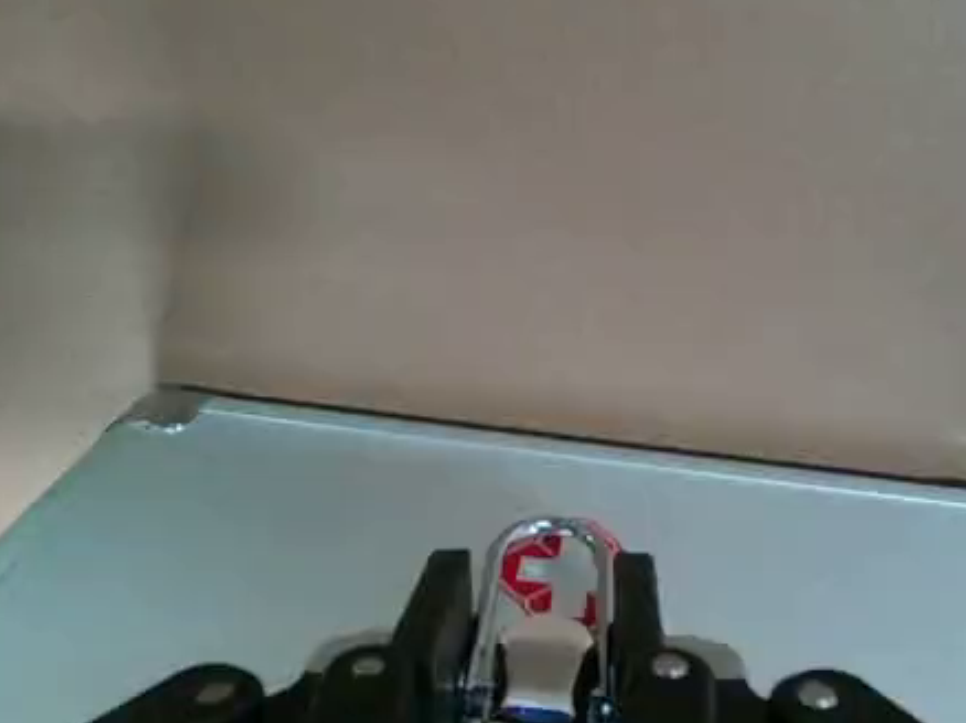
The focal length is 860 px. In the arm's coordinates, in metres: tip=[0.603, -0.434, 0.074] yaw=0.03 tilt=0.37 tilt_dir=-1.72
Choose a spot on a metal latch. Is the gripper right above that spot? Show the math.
Metal latch: pixel (539, 627)
Spot straight below the gripper: (545, 598)
Error right in the picture ≈ -0.001 m
Error up in the picture ≈ -0.004 m
Picture right, in the arm's axes = (cos(yaw), sin(yaw)) = (cos(0.03), sin(0.03)) = (1.000, 0.030)
Picture up, in the arm's axes = (-sin(yaw), cos(yaw)) = (-0.030, 1.000)
Move = error right · picture right + error up · picture up = -0.001 · (1.000, 0.030) + (-0.004) · (-0.030, 1.000) = (-0.001, -0.004) m
Goal = tip + move = (0.603, -0.434) + (-0.001, -0.004) = (0.602, -0.438) m
Length of the move = √((-0.001)² + (-0.004)²) = 0.004 m
Lined up (within 0.02 m)? 0.004 < 0.02, so yes
